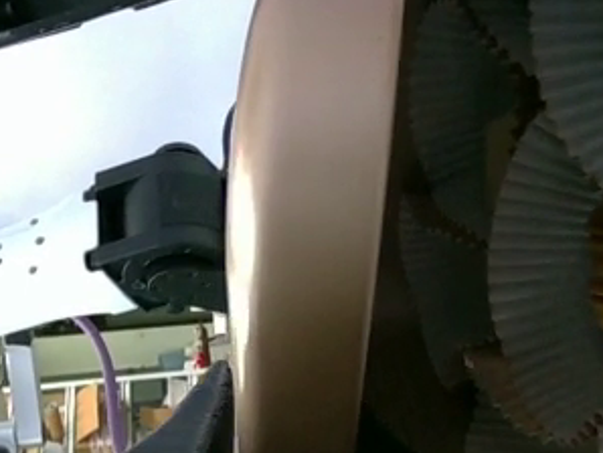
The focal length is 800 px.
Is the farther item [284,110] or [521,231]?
[521,231]

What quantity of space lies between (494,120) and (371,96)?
180 millimetres

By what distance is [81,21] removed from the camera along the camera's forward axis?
231 millimetres

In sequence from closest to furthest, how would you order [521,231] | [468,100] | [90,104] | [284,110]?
[284,110], [521,231], [468,100], [90,104]

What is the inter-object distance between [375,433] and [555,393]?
0.11 metres

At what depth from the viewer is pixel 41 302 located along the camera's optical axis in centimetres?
45.5

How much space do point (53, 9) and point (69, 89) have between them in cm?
51.3

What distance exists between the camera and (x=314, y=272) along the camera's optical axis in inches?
3.10

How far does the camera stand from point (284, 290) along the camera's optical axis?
0.08 m

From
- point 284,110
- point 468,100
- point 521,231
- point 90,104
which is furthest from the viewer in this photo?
point 90,104

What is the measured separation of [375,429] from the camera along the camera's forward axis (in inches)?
4.33

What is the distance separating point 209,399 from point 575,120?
10.1 cm

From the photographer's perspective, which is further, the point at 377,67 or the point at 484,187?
the point at 484,187

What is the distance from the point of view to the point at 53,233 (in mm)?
460

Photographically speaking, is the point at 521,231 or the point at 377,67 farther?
the point at 521,231

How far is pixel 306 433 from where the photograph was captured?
8.8cm

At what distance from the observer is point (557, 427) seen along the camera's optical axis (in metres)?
0.19

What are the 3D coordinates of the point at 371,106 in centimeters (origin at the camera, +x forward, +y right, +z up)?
(7.6, 0.7, 1.1)

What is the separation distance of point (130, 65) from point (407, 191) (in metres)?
0.50

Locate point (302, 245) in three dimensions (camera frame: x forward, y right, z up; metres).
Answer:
(0.078, 0.000, -0.002)

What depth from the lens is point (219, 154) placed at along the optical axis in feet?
2.62

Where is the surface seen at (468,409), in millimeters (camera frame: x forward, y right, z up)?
(259, 55, -61)
